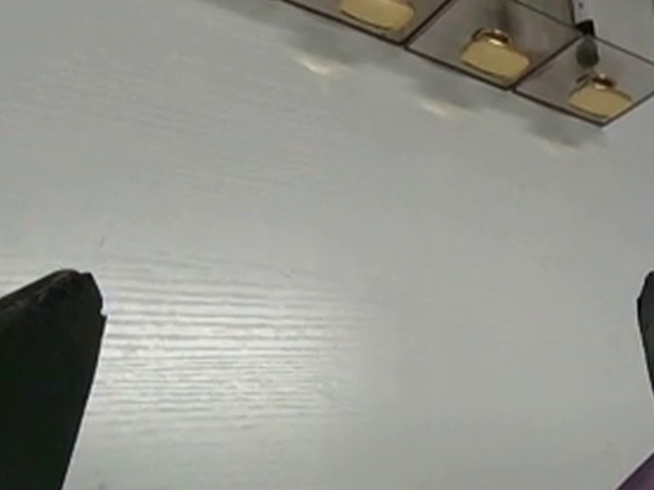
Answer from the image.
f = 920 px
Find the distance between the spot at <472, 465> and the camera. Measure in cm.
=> 42.6 centimeters
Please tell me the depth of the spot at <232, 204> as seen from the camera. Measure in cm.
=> 41.5 centimeters
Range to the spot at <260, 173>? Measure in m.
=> 0.428 meters
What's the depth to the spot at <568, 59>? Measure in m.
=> 0.511 meters
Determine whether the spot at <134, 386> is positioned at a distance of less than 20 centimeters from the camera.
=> no
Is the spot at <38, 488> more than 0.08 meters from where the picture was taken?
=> yes
